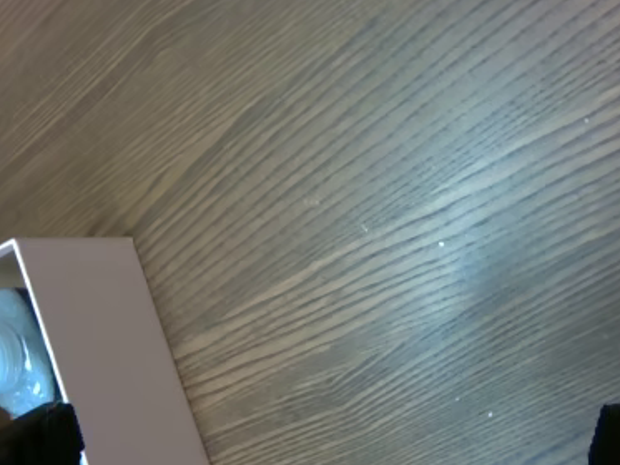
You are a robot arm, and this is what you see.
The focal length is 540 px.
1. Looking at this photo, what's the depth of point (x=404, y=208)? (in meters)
0.344
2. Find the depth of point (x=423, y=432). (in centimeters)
33.7
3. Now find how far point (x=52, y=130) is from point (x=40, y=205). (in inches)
2.5
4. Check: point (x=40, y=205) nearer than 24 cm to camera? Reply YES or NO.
NO
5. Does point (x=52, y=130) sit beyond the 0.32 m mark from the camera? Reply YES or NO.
YES
